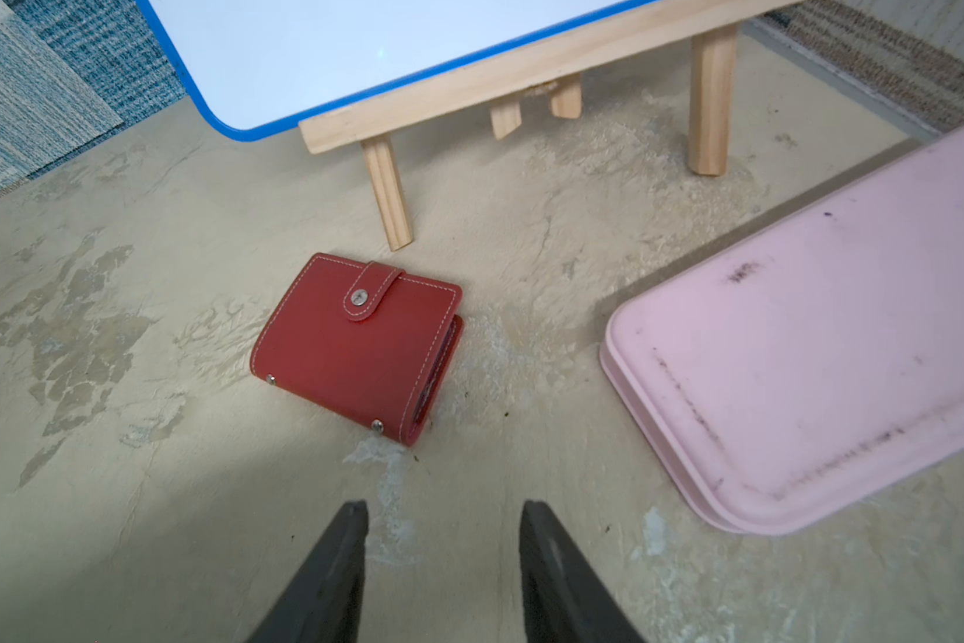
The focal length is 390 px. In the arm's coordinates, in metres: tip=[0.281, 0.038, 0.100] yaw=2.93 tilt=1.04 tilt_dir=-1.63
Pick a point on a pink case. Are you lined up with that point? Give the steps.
Pink case: at (828, 350)
Spot straight below the gripper: (498, 543)
Offset right in the image ~ 0.129 m
Offset up in the image ~ 0.055 m
Image right, in the arm's axes = (cos(yaw), sin(yaw)) = (cos(2.93), sin(2.93)) = (-0.978, 0.210)
Image up, in the arm's axes = (-sin(yaw), cos(yaw)) = (-0.210, -0.978)
Move = offset right * image right + offset up * image up = 0.129 * (-0.978, 0.210) + 0.055 * (-0.210, -0.978) = (-0.138, -0.027) m
New position = tip + move = (0.281, 0.038) + (-0.138, -0.027) = (0.143, 0.011) m
Distance to move = sqrt((-0.138)**2 + (-0.027)**2) = 0.141 m
Lined up (within 0.02 m)? 0.141 >= 0.02, so no
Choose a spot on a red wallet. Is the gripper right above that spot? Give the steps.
Red wallet: at (356, 343)
Spot straight below the gripper: (498, 543)
Offset right in the image ~ -0.068 m
Offset up in the image ~ 0.086 m
Image right, in the arm's axes = (cos(yaw), sin(yaw)) = (cos(2.93), sin(2.93)) = (-0.978, 0.210)
Image up, in the arm's axes = (-sin(yaw), cos(yaw)) = (-0.210, -0.978)
Move = offset right * image right + offset up * image up = -0.068 * (-0.978, 0.210) + 0.086 * (-0.210, -0.978) = (0.048, -0.098) m
New position = tip + move = (0.281, 0.038) + (0.048, -0.098) = (0.329, -0.060) m
Distance to move = sqrt(0.048**2 + (-0.098)**2) = 0.109 m
Lined up (within 0.02 m)? 0.109 >= 0.02, so no
